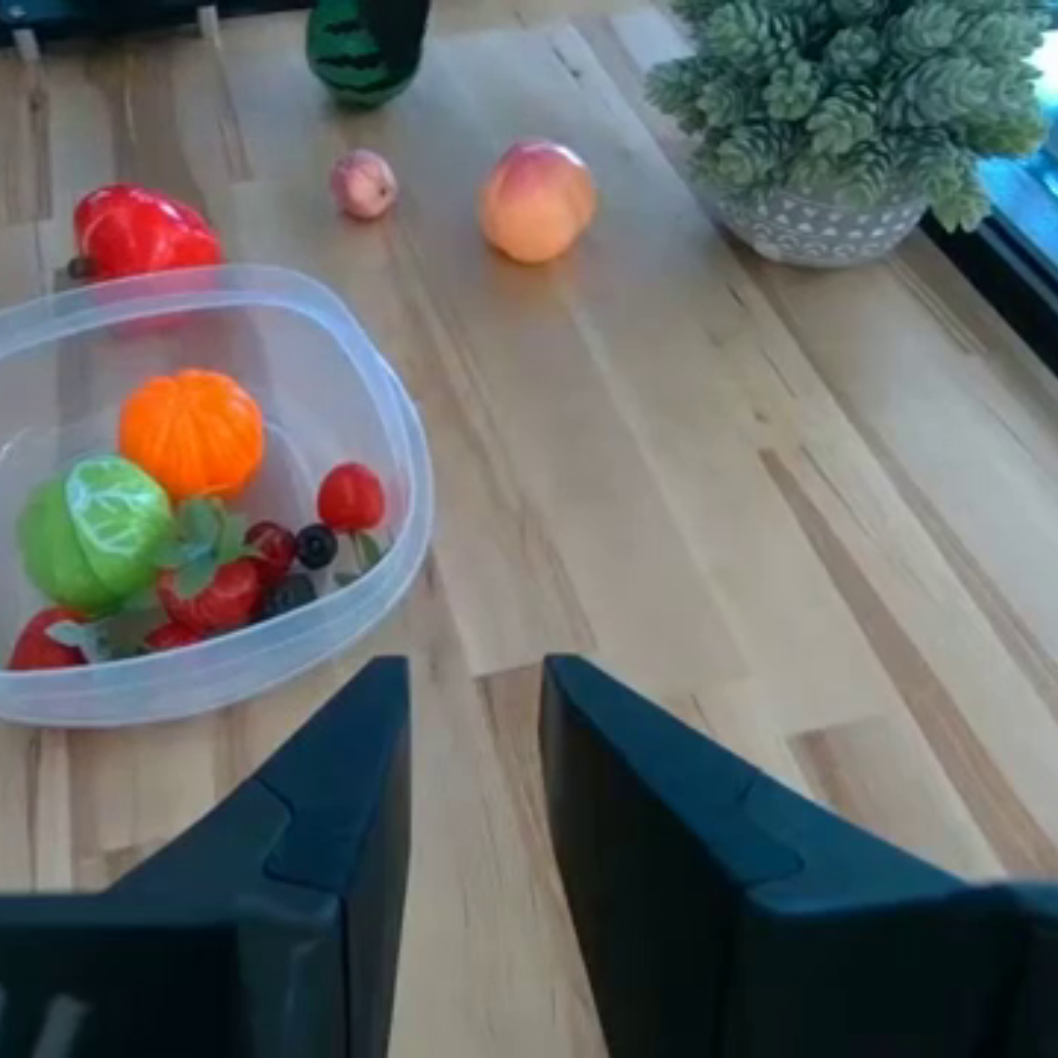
**From the camera's viewpoint, on which side of the small pink fruit at (362,180) is the red pepper at (139,233) located: left or right?**
left

**If you ran np.fliplr on the photo, which side would the red pepper at (139,233) appear on, left or right?**
right

